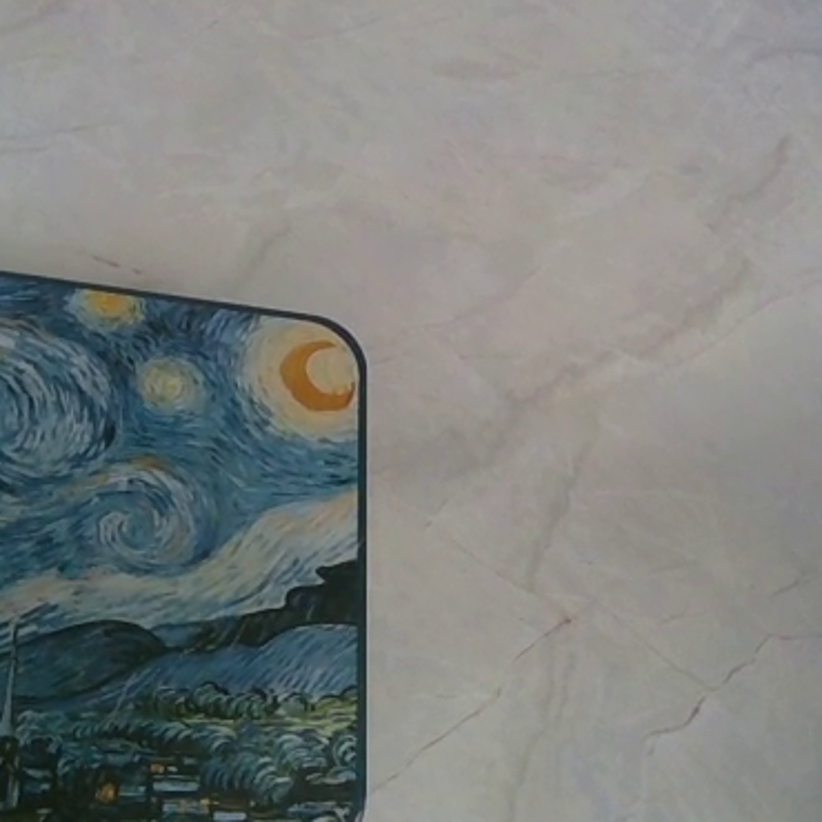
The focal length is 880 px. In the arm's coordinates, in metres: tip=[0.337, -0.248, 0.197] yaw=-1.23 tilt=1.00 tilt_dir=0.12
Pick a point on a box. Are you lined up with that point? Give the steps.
Box: at (47, 558)
Going straight down, the gripper lands at: (235, 790)
Error right in the image ≈ -0.044 m
Error up in the image ≈ 0.044 m
Image right, in the arm's axes = (cos(yaw), sin(yaw)) = (cos(-1.23), sin(-1.23)) = (0.334, -0.942)
Image up, in the arm's axes = (-sin(yaw), cos(yaw)) = (0.942, 0.334)
Move = error right × image right + error up × image up = -0.044 × (0.334, -0.942) + 0.044 × (0.942, 0.334) = (0.027, 0.056) m
New position = tip + move = (0.337, -0.248) + (0.027, 0.056) = (0.364, -0.192) m
Length of the move = √(0.027² + 0.056²) = 0.062 m
Lined up (within 0.02 m)? 0.062 ≥ 0.02, so no
